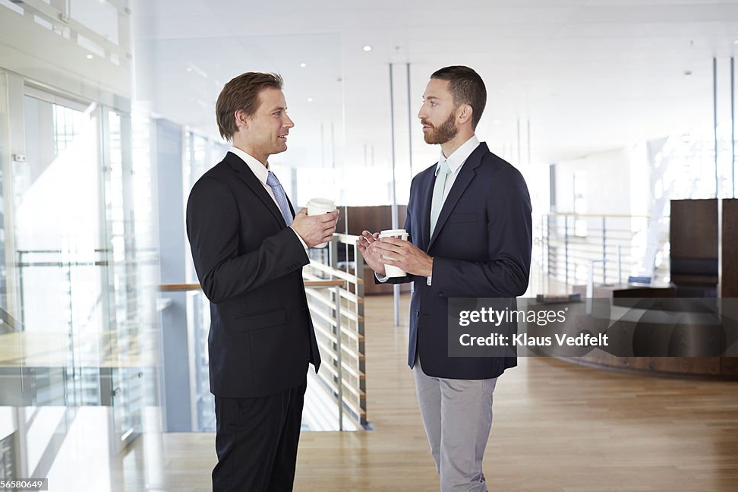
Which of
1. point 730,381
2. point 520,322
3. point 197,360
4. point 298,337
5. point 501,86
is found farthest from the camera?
point 501,86

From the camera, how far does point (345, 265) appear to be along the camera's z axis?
431 centimetres

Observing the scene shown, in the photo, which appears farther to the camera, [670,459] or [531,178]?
[531,178]

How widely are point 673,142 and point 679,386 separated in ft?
33.8

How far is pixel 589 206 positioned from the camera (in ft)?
59.1

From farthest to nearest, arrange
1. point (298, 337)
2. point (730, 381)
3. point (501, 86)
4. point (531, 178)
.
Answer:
point (531, 178) → point (501, 86) → point (730, 381) → point (298, 337)

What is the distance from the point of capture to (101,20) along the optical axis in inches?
91.5

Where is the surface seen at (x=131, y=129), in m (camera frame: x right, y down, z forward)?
(-0.98, -0.48, 2.54)

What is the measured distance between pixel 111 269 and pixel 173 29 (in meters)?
1.45

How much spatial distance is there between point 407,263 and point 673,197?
13.2 m

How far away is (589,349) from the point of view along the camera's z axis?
530 centimetres

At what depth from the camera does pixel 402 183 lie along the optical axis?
14.5 metres

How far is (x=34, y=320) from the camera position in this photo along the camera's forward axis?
1.99 meters

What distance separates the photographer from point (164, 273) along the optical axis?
10.7ft

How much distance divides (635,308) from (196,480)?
354 centimetres

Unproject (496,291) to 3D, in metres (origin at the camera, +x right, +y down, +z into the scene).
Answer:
(0.35, 0.12, 1.69)

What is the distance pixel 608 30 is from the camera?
5307mm

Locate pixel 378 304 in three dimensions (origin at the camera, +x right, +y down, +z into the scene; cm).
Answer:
(14, 86, 914)

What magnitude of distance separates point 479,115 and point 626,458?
2.18 meters

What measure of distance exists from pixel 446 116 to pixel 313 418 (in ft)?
10.6

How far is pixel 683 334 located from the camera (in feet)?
14.9

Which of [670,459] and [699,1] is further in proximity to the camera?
[699,1]

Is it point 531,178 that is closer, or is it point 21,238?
point 21,238
